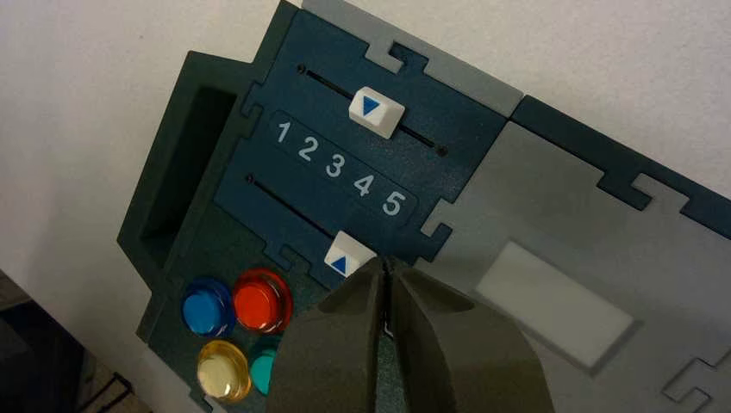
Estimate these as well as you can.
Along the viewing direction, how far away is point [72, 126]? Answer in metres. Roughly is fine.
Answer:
Around 0.34 m.
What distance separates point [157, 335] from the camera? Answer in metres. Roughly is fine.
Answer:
Around 0.20 m.
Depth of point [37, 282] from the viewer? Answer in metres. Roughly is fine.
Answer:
Around 0.38 m.
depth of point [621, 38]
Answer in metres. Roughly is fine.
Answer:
Around 0.19 m.
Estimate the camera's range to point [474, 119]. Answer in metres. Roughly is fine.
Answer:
Around 0.14 m.
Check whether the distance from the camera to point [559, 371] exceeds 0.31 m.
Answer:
No.
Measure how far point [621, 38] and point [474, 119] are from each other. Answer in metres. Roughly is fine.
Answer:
Around 0.12 m.
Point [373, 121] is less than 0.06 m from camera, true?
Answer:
No.
